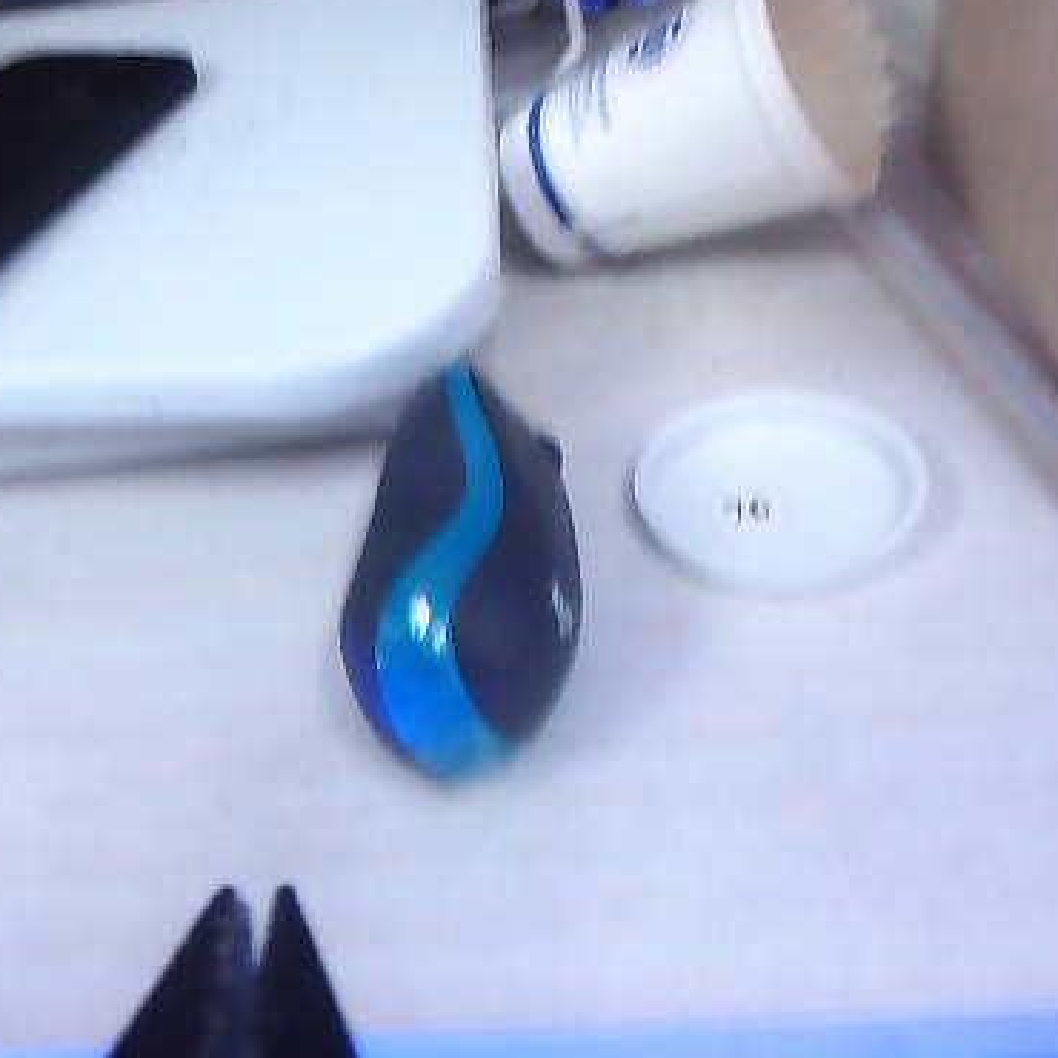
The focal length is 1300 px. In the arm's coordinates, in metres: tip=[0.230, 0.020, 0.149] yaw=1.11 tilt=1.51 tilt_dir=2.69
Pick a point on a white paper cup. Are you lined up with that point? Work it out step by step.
White paper cup: pixel (699, 110)
Going straight down, the gripper lands: below the picture
Error right in the picture ≈ 0.075 m
Error up in the picture ≈ 0.269 m
Picture right, in the arm's axes = (cos(yaw), sin(yaw)) = (cos(1.11), sin(1.11)) = (0.445, 0.896)
Picture up, in the arm's axes = (-sin(yaw), cos(yaw)) = (-0.896, 0.445)
Move = error right · picture right + error up · picture up = 0.075 · (0.445, 0.896) + 0.269 · (-0.896, 0.445) = (-0.208, 0.187) m
Goal = tip + move = (0.230, 0.020) + (-0.208, 0.187) = (0.022, 0.207) m
Distance to move = √((-0.208)² + 0.187²) = 0.280 m
Lined up (within 0.02 m)? 0.280 ≥ 0.02, so no
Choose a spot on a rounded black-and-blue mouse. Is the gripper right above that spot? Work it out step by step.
Rounded black-and-blue mouse: pixel (461, 573)
Going straight down, the gripper lands: below the picture
Error right in the picture ≈ 0.003 m
Error up in the picture ≈ 0.128 m
Picture right, in the arm's axes = (cos(yaw), sin(yaw)) = (cos(1.11), sin(1.11)) = (0.445, 0.896)
Picture up, in the arm's axes = (-sin(yaw), cos(yaw)) = (-0.896, 0.445)
Move = error right · picture right + error up · picture up = 0.003 · (0.445, 0.896) + 0.128 · (-0.896, 0.445) = (-0.113, 0.060) m
Goal = tip + move = (0.230, 0.020) + (-0.113, 0.060) = (0.117, 0.080) m
Distance to move = √((-0.113)² + 0.060²) = 0.128 m
Lined up (within 0.02 m)? 0.128 ≥ 0.02, so no
